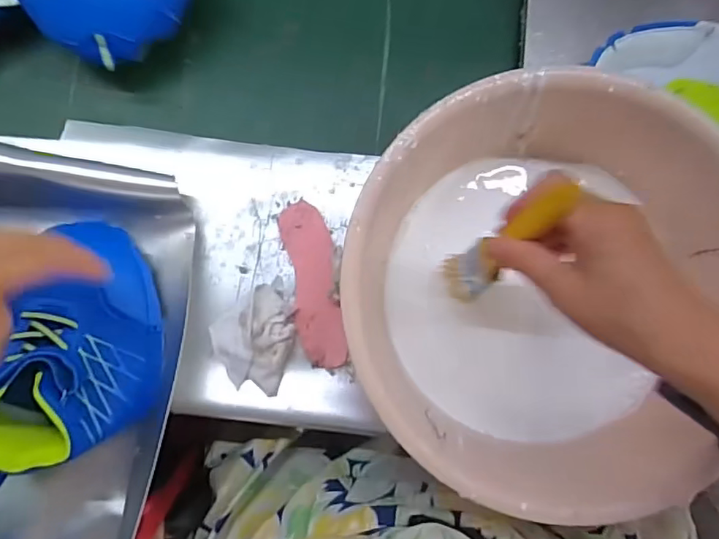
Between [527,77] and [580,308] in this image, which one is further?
[527,77]

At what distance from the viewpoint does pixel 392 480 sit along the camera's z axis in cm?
49.9

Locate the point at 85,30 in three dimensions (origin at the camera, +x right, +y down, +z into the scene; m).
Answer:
(-0.242, -0.211, 0.479)

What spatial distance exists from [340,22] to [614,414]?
18.01 inches

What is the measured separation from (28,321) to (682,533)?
59.5cm

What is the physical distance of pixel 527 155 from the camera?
476mm

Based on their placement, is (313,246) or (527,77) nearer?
(527,77)

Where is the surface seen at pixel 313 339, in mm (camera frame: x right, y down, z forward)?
(-42, 64, 491)

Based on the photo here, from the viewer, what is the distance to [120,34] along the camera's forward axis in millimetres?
487

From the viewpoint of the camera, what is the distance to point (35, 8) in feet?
1.568

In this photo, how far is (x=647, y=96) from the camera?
0.388 metres

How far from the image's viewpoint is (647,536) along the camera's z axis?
0.488 metres

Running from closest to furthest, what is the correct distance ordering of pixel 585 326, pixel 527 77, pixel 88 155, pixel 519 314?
pixel 585 326
pixel 527 77
pixel 519 314
pixel 88 155

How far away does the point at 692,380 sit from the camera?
28.7 cm

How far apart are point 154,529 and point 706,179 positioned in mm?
526

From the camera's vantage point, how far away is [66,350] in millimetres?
442

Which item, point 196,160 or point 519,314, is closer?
point 519,314

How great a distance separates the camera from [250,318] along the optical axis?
0.468 m

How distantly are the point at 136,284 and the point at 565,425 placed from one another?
404 millimetres

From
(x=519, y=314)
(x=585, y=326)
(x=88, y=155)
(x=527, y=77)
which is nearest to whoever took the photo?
(x=585, y=326)

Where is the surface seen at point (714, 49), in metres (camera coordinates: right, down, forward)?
(0.323, -0.201, 0.494)

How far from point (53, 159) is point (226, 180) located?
15.1 centimetres

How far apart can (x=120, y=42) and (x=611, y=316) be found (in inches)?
18.33
